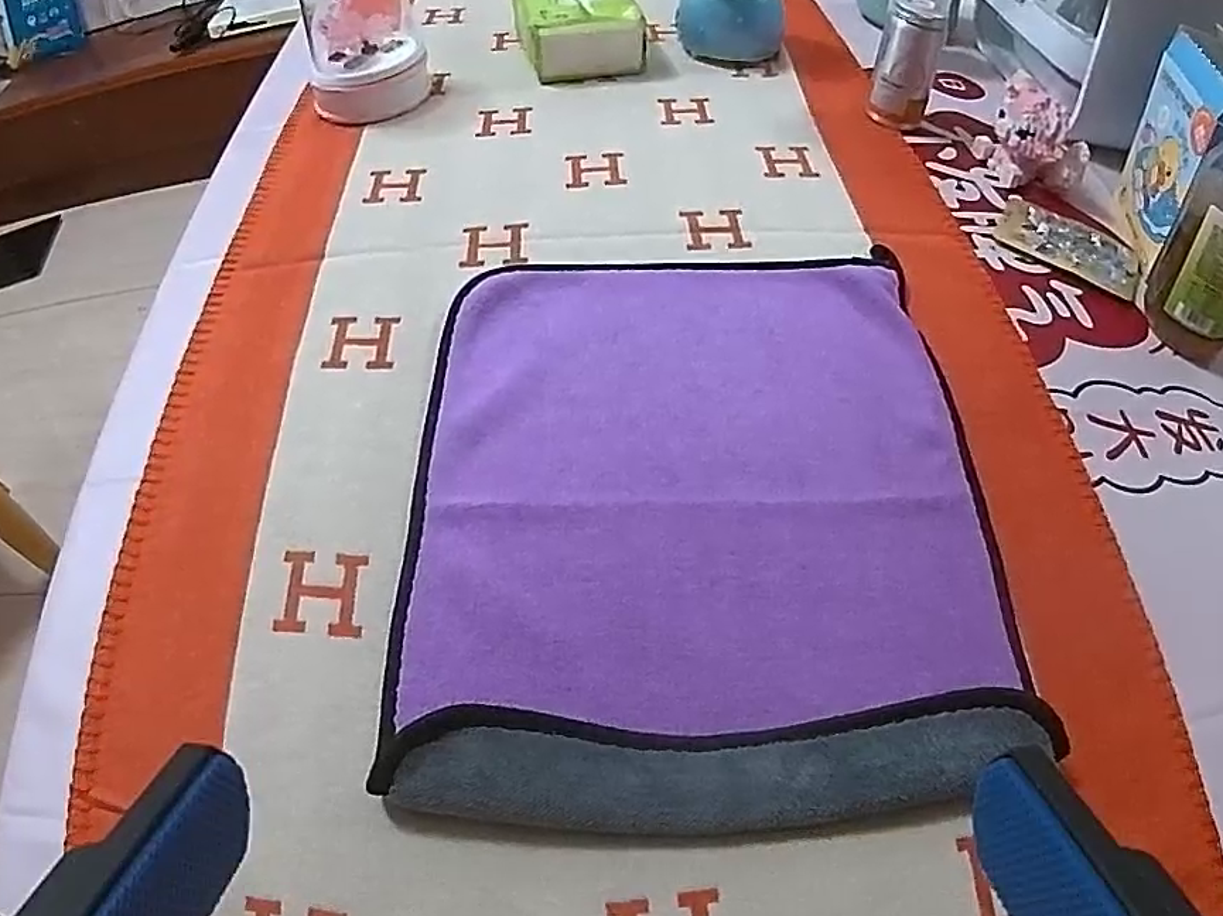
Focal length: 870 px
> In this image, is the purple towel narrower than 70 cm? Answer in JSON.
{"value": true}
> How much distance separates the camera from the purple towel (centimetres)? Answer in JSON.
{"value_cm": 42.6}
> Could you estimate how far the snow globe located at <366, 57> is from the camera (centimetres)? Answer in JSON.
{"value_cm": 65.6}
